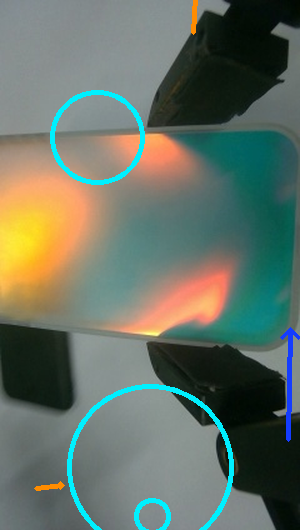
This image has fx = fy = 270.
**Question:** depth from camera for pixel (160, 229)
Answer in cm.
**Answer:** 8.3 cm

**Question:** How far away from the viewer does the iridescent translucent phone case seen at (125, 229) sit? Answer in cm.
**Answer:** 8.4 cm

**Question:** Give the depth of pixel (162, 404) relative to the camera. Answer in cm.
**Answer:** 18.6 cm

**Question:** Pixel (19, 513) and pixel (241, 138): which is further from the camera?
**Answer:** Pixel (19, 513)

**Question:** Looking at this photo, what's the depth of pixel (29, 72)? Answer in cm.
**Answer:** 21.0 cm

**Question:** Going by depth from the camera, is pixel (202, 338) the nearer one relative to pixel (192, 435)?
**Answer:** Yes

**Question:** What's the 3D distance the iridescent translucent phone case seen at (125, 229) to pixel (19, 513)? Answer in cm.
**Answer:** 32.2 cm

